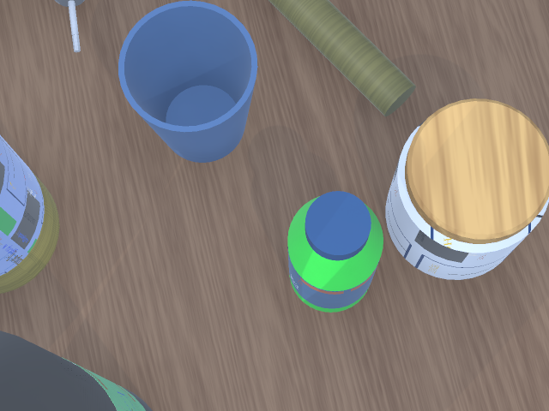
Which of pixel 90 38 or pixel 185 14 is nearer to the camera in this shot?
pixel 185 14

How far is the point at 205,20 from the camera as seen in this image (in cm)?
58.1

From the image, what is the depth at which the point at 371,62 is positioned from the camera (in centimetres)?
63.2

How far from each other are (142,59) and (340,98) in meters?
0.127

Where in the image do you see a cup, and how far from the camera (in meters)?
(190,77), 0.643 meters

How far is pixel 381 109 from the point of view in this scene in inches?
25.04

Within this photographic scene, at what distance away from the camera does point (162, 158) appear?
2.127 feet

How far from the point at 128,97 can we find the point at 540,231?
0.805 ft

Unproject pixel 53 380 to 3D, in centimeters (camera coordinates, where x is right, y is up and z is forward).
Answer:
(-7.5, -6.0, 38.1)

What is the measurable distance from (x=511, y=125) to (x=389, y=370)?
6.26 inches

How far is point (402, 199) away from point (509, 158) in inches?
2.18

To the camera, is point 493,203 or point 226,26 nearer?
point 493,203

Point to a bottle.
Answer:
(334, 251)

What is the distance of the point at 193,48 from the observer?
0.611 meters

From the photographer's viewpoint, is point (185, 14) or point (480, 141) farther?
point (185, 14)

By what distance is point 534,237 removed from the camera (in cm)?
63.3

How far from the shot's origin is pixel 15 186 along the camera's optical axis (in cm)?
54.1

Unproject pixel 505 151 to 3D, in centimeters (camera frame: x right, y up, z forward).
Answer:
(11.1, 2.6, 53.7)

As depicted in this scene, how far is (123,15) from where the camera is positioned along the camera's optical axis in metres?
0.670
